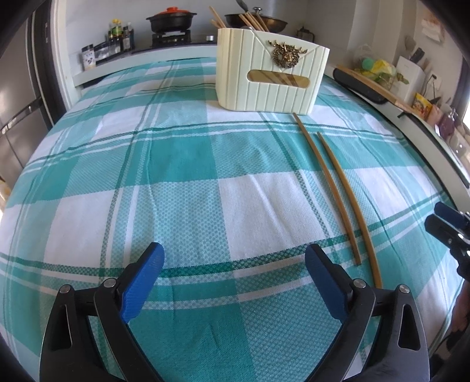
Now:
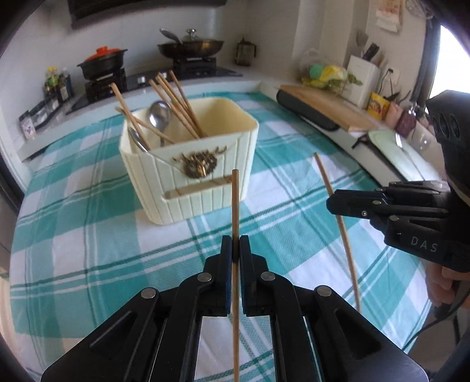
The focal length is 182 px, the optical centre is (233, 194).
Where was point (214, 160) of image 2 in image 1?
[297, 57]
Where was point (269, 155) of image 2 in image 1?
[328, 100]
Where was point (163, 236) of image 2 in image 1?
[233, 116]
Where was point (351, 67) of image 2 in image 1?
[399, 67]
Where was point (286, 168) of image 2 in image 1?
[343, 111]
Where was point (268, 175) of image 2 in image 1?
[328, 109]
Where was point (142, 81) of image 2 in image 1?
[211, 39]
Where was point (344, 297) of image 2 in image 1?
[403, 212]
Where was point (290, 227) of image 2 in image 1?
[351, 142]
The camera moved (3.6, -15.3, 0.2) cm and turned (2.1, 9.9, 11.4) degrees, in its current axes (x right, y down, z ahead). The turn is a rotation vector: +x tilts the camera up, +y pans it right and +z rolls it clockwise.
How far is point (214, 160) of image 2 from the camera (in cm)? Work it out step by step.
In image 1: (297, 57)
Lens distortion: too large to triangulate
Depth ≈ 19.6 cm
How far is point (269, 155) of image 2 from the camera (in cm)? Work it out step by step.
In image 1: (328, 100)
Lens distortion: too large to triangulate
Depth ≈ 36.8 cm
